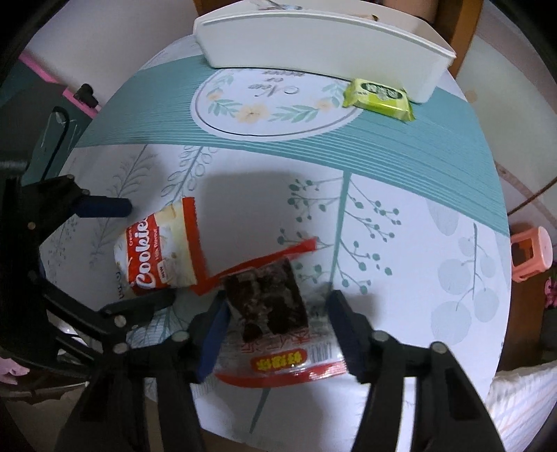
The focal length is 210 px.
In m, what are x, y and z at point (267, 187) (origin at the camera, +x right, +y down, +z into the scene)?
(-0.008, -0.038, 0.152)

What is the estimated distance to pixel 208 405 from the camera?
109mm

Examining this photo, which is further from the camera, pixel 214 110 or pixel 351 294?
pixel 214 110

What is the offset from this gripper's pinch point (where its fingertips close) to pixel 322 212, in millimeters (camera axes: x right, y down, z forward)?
(28, -55, 13)

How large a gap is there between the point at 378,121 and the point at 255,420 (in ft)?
0.875

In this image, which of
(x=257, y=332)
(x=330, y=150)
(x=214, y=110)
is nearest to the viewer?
(x=257, y=332)

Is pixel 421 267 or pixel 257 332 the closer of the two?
pixel 257 332

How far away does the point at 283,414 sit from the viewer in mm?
105

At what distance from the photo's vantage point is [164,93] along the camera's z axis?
0.221m

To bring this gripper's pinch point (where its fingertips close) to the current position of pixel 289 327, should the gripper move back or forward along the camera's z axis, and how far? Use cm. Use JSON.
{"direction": "back", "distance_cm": 2.4}

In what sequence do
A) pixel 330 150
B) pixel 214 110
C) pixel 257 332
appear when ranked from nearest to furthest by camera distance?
pixel 257 332 → pixel 330 150 → pixel 214 110

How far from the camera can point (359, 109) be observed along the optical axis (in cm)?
17.2

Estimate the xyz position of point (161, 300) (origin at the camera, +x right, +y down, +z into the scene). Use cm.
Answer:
(-7.4, 3.8, 11.5)

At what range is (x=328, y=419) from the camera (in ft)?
0.330

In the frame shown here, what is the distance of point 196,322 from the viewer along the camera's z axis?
0.276 feet

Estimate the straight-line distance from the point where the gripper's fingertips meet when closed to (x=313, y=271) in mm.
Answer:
27

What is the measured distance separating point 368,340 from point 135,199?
208 millimetres

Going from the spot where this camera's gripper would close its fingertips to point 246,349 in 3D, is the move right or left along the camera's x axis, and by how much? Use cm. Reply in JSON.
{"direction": "left", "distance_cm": 1.9}

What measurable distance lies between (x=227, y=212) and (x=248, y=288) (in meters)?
0.065

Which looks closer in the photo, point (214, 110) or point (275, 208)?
point (275, 208)

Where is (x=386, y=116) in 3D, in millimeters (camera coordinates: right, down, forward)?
(107, -123, 167)

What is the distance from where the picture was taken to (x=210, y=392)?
113 millimetres

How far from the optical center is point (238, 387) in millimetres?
113

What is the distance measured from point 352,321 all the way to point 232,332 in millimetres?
62

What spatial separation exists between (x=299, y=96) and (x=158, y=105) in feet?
0.617

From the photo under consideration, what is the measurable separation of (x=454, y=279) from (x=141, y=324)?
21.6cm

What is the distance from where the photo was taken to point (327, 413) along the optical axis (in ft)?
0.336
